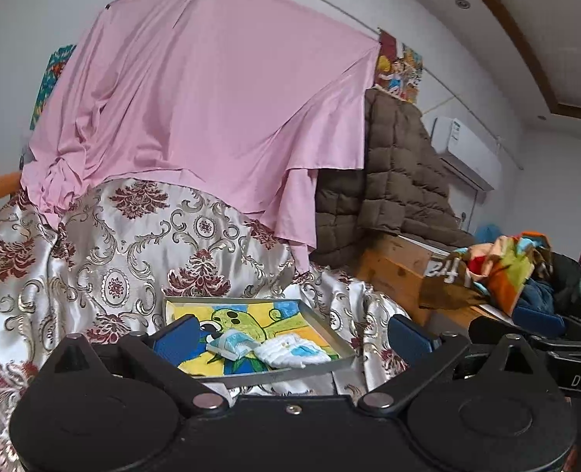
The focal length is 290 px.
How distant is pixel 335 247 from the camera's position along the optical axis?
0.93m

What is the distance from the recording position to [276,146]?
112.3 cm

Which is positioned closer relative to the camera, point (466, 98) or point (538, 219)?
point (466, 98)

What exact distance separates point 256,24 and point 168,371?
1.31m

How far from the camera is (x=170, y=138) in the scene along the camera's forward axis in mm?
930

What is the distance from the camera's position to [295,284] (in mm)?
777

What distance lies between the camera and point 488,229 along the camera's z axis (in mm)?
2120

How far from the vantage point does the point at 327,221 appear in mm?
943

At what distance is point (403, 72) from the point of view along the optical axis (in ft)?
4.44

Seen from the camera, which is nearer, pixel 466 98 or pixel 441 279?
pixel 441 279

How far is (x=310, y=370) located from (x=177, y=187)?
0.60 meters

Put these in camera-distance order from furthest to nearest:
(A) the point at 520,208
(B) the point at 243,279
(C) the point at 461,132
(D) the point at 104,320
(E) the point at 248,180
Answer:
(A) the point at 520,208
(C) the point at 461,132
(E) the point at 248,180
(B) the point at 243,279
(D) the point at 104,320

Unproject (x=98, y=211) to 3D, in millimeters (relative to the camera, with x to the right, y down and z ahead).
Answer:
(-468, -65, 598)

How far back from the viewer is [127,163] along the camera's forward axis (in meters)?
0.92

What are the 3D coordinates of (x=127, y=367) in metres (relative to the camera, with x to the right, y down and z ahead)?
(-0.052, 0.041, 0.075)

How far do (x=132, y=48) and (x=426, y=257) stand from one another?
4.112 feet

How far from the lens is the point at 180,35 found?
0.86 meters

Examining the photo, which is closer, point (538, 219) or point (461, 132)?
point (461, 132)

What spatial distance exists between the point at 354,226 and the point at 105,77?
1062 millimetres

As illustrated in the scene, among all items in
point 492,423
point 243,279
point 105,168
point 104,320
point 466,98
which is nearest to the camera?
point 492,423

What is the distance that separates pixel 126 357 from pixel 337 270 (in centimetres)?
86.8

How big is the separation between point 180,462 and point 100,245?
634 millimetres

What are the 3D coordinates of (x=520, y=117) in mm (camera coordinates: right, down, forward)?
(2312, -1238, 2072)
